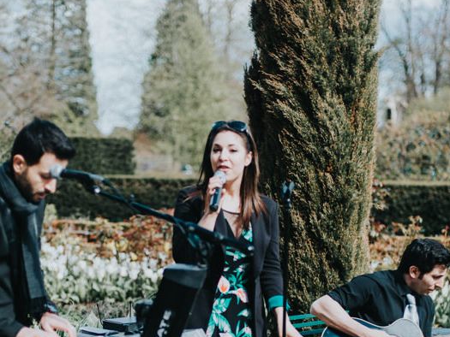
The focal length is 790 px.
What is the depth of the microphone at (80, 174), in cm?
232.0
